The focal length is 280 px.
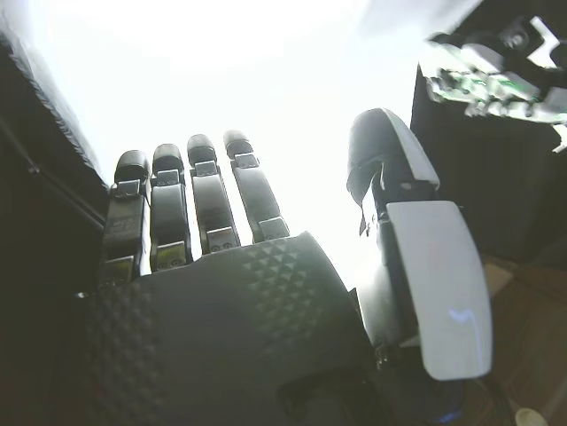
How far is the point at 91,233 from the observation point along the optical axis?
0.337m
